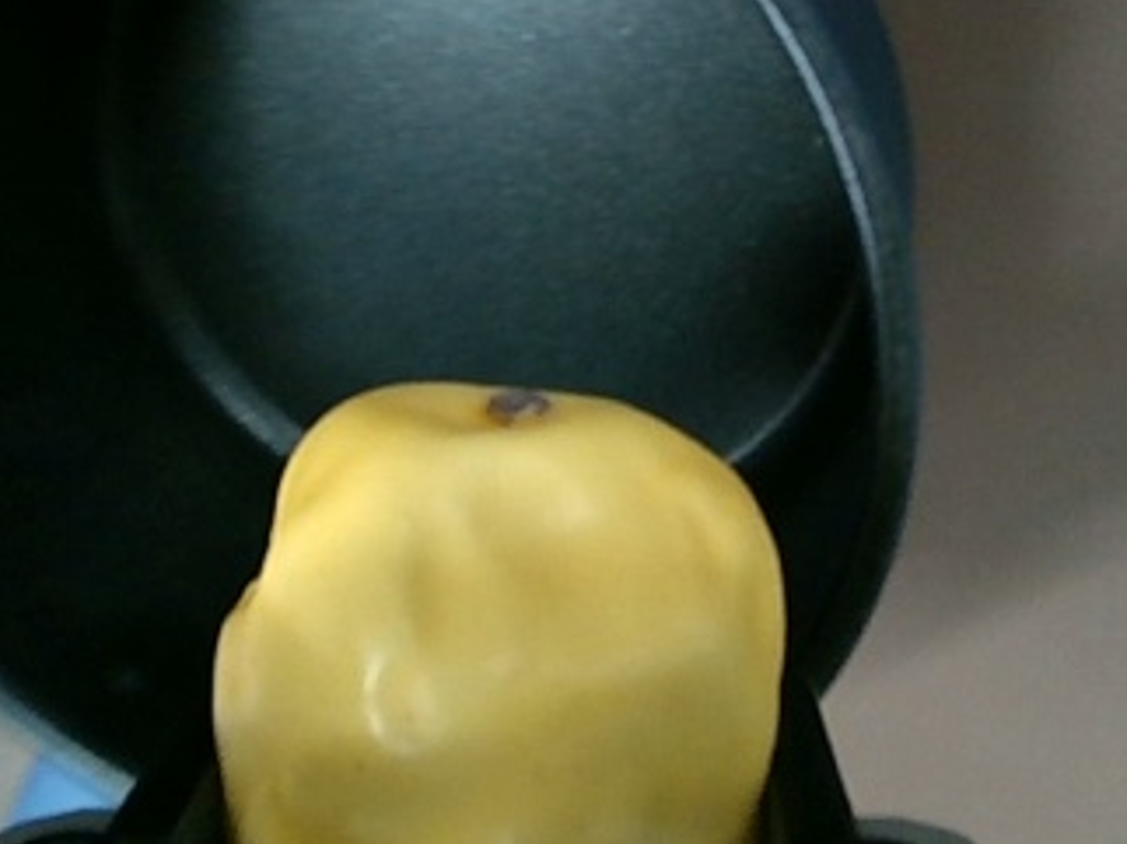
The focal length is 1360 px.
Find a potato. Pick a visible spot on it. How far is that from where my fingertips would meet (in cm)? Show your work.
Where the fingertips would meet: at (517, 744), depth ~ 16.4 cm
Potato: at (491, 716), depth ~ 11.4 cm
Ahead = object depth - fingertip depth = 11.4 - 16.4 = -5.0 cm
Right of the fingertips ~ 0.1 cm
Down from the fingertips ~ -2.1 cm
Straight-line distance = sqrt(ahead**2 + right**2 + down**2) = sqrt((-5.0)**2 + 0.1**2 + (-2.1)**2) = 5.4 cm
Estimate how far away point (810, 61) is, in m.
0.139
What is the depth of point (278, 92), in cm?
22.8
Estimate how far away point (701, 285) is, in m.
0.219
